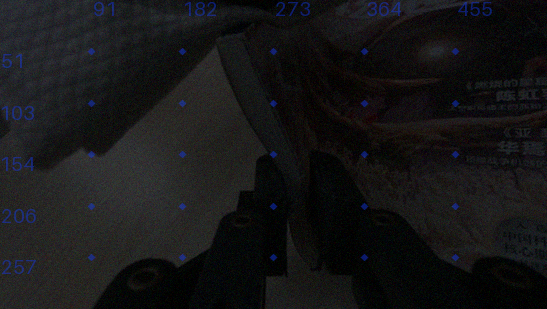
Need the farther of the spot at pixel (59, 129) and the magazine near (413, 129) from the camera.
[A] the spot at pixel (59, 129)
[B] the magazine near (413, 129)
B
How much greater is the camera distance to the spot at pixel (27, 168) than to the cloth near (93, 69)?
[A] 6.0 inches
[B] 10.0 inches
B
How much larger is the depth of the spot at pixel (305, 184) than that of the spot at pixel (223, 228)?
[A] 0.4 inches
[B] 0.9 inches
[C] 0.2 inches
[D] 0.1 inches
B
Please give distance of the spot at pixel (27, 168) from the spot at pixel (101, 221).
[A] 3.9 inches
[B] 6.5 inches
B
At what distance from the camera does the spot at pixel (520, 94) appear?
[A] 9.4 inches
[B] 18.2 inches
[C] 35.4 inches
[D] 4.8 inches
D
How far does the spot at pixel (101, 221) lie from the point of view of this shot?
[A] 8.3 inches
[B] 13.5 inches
A
